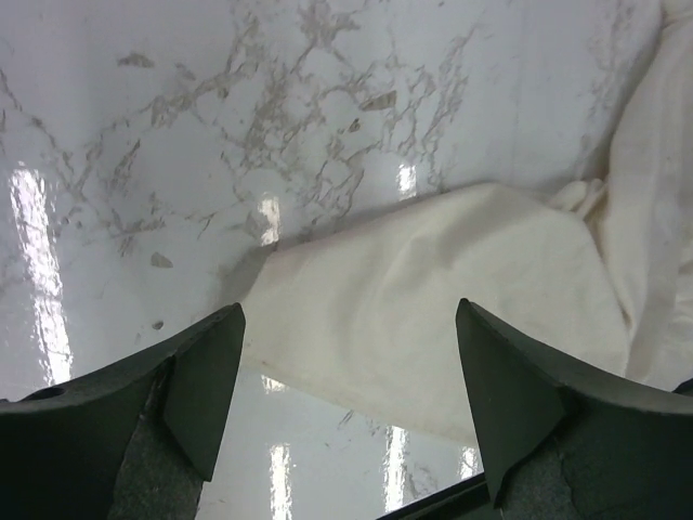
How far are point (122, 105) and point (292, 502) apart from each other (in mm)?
253

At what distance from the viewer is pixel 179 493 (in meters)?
0.094

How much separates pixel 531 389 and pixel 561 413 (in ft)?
0.041

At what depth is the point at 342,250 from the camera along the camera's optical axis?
248 millimetres

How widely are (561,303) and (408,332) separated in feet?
0.395

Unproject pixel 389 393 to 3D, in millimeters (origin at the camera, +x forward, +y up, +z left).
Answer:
(296, -92, -25)

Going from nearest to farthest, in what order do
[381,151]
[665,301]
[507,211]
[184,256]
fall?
[184,256], [381,151], [507,211], [665,301]

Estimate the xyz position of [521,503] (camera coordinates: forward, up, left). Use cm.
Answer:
(9.2, -5.3, -3.7)

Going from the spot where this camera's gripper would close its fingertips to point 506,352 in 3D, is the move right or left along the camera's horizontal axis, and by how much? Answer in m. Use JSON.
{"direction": "right", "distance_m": 0.038}

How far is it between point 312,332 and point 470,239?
0.119m

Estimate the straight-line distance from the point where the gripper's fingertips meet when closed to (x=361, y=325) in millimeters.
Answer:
126

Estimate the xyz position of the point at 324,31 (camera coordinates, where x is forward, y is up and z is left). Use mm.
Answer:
(221, 121, 15)

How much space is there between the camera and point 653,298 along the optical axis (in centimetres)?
38.7

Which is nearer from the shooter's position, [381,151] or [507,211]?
[381,151]

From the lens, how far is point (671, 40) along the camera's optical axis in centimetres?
35.9

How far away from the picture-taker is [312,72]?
0.223 metres

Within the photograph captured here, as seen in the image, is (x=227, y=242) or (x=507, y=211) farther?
(x=507, y=211)

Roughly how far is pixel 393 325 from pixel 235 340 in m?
0.161

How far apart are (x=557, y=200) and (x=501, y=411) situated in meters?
0.257

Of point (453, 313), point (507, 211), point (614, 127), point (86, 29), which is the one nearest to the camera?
point (86, 29)

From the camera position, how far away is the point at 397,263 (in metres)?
0.273

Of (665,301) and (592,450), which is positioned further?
(665,301)

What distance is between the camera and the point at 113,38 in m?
0.180

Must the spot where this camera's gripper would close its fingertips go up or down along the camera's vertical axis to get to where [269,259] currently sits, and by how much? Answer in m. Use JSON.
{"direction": "up", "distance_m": 0.020}

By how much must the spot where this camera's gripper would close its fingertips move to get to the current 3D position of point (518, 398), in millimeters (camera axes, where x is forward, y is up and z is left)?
(-55, -12, -39)

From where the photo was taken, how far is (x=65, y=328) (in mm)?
195

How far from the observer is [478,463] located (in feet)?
1.189
